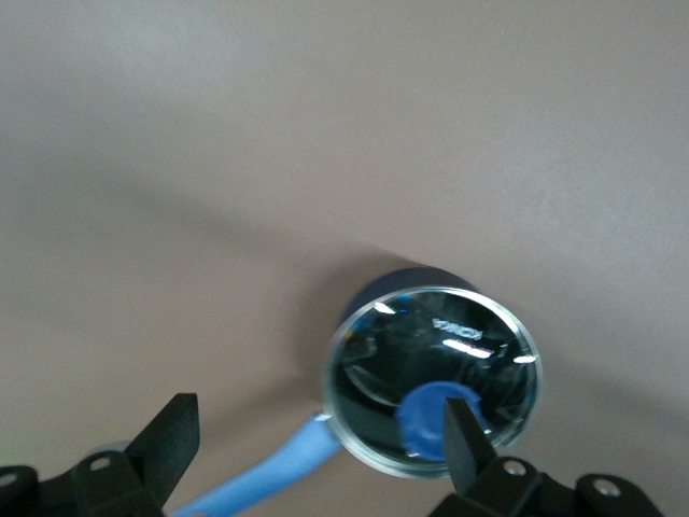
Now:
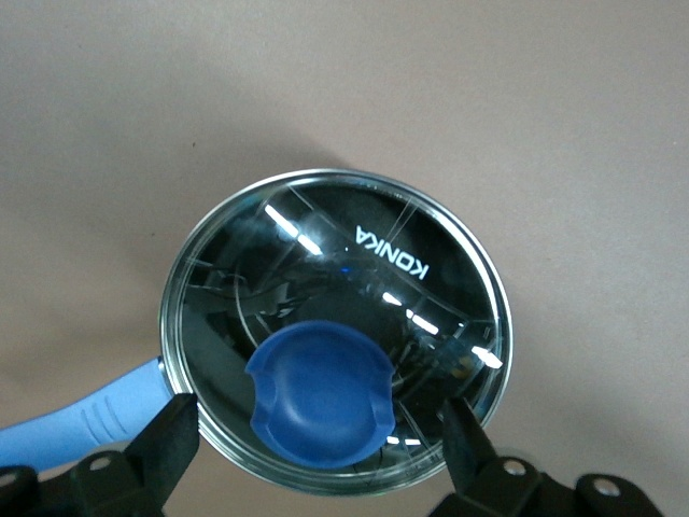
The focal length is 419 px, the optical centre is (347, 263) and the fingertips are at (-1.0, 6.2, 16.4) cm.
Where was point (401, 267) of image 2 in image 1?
[464, 336]
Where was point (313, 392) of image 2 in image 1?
[434, 420]
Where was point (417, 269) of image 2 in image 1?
[475, 335]
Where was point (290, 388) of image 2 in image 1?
[423, 423]
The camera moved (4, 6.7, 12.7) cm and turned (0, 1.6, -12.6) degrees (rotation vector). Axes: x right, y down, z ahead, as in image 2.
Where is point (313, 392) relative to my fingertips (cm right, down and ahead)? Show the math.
Match in image 1: (434, 420)
Lens distortion: small
With the camera's turn undone = (434, 420) rotated by (0, -1.6, 12.6) degrees = (386, 433)
Disparity in x = 386 - 313 = 73 px
Pixels from centre = 386 - 347 = 39 px
Depth = (focal length * move right - pixels from centre * move ahead) / disparity = (419 * 4 - 39 * 12.7) / 73 = (1676 - 495.3) / 73 = 1180.7 / 73 = 16.2 cm
Right of the camera = (x - centre x) * depth / focal length = (313 - 347) * 16.2 / 419 = -1.3 cm
Down from the camera = (y - centre y) * depth / focal length = (392 - 263) * 16.2 / 419 = 5.0 cm
From the fingertips = (right, down, depth) - fingertips = (-1.3, 5.0, 16.2) - (-1.0, 6.2, 16.4) = (-0.3, -1.2, -0.2) cm
Between the fingers? maybe
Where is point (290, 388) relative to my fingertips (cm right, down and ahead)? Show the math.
Match in image 1: (423, 423)
Lens distortion: small
With the camera's turn undone = (423, 423) rotated by (0, -1.6, 12.6) degrees = (375, 434)
Disparity in x = 375 - 290 = 85 px
Pixels from centre = 375 - 347 = 28 px
Depth = (focal length * move right - pixels from centre * move ahead) / disparity = (419 * 4 - 28 * 12.7) / 85 = (1676 - 355.6) / 85 = 1320.4 / 85 = 15.5 cm
Right of the camera = (x - centre x) * depth / focal length = (290 - 347) * 15.5 / 419 = -2.1 cm
Down from the camera = (y - centre y) * depth / focal length = (388 - 263) * 15.5 / 419 = 4.6 cm
From the fingertips = (right, down, depth) - fingertips = (-2.1, 4.6, 15.5) - (-1.0, 6.2, 16.4) = (-1.1, -1.6, -0.9) cm
Between the fingers? maybe
